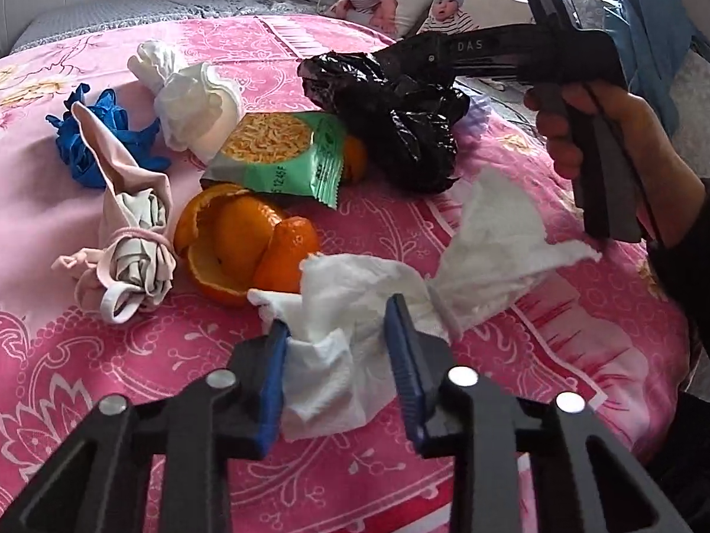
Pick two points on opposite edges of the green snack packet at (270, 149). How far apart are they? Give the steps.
Actual span: about 6.0 cm
Endpoints: (224, 142), (343, 162)
Span in the image = sqrt((343 - 224)^2 + (162 - 142)^2) = 121 px
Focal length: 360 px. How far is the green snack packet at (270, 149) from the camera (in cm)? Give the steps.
Distance = focal length * actual span / span in the image = 360 * 6.0 / 121 = 17.9 cm
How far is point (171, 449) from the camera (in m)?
0.05
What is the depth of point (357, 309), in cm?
11.9
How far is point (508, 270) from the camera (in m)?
0.13
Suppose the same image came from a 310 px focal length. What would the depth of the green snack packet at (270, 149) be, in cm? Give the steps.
Distance = focal length * actual span / span in the image = 310 * 6.0 / 121 = 15.4 cm
